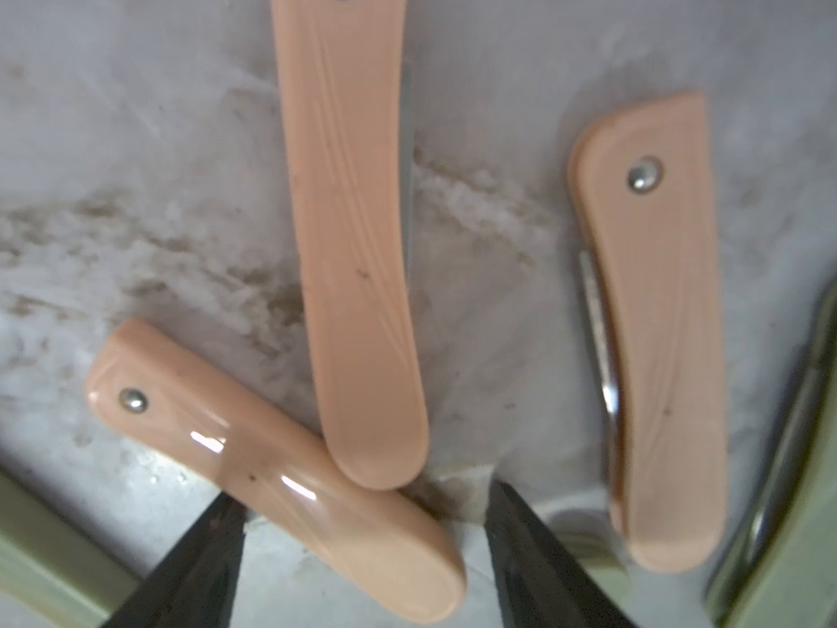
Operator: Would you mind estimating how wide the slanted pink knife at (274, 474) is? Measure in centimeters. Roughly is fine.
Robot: I'd say 2 cm.
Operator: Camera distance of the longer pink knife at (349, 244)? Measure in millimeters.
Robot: 69 mm, roughly.
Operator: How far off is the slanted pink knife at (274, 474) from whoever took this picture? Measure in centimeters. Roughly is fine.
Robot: 8 cm, roughly.
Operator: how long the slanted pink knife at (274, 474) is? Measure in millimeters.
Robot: My estimate is 97 mm.
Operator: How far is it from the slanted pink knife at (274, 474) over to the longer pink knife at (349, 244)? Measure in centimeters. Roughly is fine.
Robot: Close to 5 cm.
